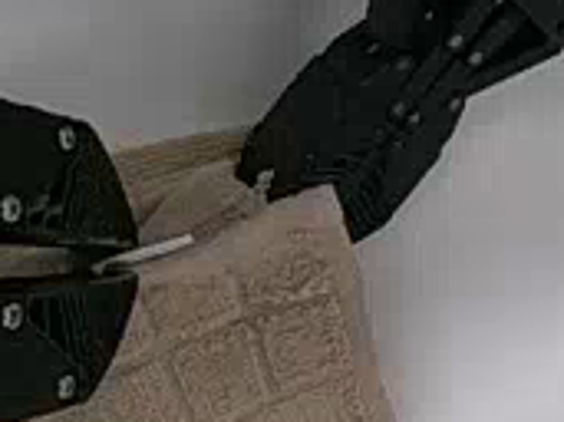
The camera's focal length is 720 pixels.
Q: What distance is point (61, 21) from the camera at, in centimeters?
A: 24.7
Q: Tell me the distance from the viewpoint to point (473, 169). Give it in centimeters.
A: 30.4
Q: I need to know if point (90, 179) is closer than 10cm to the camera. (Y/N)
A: N
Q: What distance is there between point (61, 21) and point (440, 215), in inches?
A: 6.4
